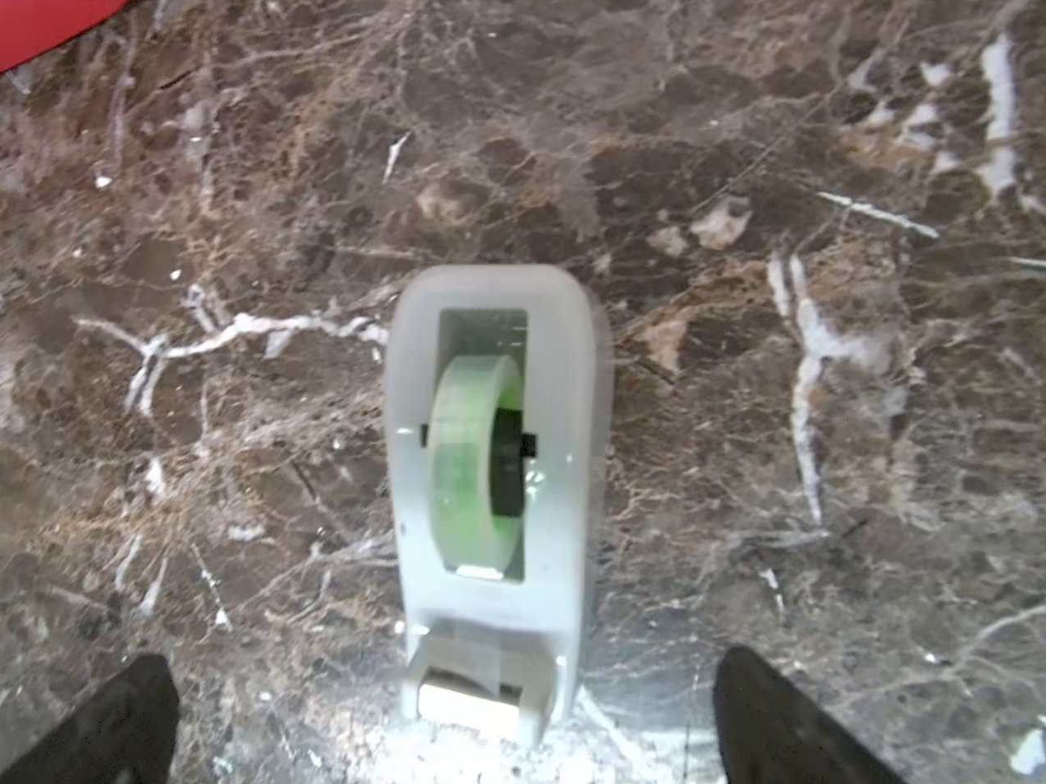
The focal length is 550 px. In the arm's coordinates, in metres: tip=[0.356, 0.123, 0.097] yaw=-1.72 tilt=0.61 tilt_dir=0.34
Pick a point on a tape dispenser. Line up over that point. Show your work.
Tape dispenser: at (500, 475)
Where the gripper would land: (512, 586)
Gap right in the image ≈ 0.001 m
Gap up in the image ≈ 0.028 m
Image right, in the arm's axes = (cos(yaw), sin(yaw)) = (cos(-1.72), sin(-1.72)) = (-0.149, -0.989)
Image up, in the arm's axes = (-sin(yaw), cos(yaw)) = (0.989, -0.149)
Move = gap right · image right + gap up · image up = 0.001 · (-0.149, -0.989) + 0.028 · (0.989, -0.149) = (0.028, -0.005) m
Goal = tip + move = (0.356, 0.123) + (0.028, -0.005) = (0.384, 0.118) m
Length of the move = √(0.028² + (-0.005)²) = 0.028 m
Already lined up (within 0.02 m)? 0.028 ≥ 0.02, so no
